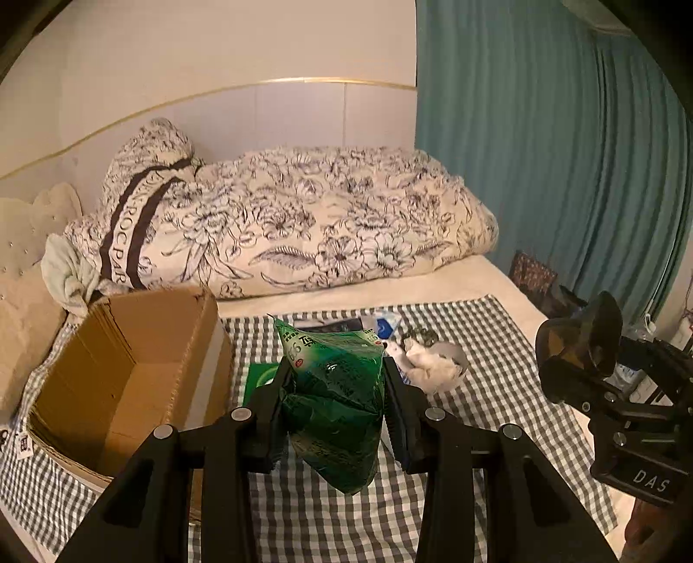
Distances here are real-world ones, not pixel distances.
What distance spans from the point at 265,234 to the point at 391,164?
0.459m

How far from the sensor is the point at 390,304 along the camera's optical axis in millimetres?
541

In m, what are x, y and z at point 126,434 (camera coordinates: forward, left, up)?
(0.270, 0.318, -0.208)

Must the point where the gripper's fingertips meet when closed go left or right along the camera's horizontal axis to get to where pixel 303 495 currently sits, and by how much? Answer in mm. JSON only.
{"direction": "left", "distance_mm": 37}

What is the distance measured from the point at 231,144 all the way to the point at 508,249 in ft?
5.821

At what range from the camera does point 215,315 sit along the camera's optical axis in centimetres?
32.8

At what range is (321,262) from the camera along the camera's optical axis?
545 millimetres

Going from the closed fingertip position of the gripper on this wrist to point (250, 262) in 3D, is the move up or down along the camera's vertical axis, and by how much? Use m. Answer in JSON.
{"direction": "up", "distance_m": 0.104}

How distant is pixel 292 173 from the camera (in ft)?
2.219

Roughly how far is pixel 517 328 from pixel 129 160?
1.155 meters

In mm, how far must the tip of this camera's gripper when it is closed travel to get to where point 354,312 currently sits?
384

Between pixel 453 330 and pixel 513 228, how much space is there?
1.428m

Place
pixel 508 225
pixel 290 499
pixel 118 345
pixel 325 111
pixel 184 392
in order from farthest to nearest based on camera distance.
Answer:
pixel 508 225 > pixel 325 111 > pixel 118 345 > pixel 290 499 > pixel 184 392

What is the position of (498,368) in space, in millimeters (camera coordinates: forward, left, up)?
(380, -275, -121)

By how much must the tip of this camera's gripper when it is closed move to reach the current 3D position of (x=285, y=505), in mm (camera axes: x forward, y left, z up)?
(103, 58, -203)

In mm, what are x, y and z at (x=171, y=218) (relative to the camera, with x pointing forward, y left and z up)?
(480, 356, 169)

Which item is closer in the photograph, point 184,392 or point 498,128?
point 184,392

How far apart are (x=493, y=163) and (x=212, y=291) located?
1.486 meters

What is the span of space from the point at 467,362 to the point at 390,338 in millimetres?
143

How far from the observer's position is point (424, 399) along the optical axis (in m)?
0.088

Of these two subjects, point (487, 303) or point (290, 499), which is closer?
point (290, 499)

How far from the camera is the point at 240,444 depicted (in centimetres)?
6.6

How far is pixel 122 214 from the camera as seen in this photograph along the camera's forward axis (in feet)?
1.445

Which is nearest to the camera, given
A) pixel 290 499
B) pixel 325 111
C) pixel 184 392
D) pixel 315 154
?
pixel 184 392

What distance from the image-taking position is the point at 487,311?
497mm

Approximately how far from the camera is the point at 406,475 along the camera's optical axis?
0.859 feet

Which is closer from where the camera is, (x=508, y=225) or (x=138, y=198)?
(x=138, y=198)
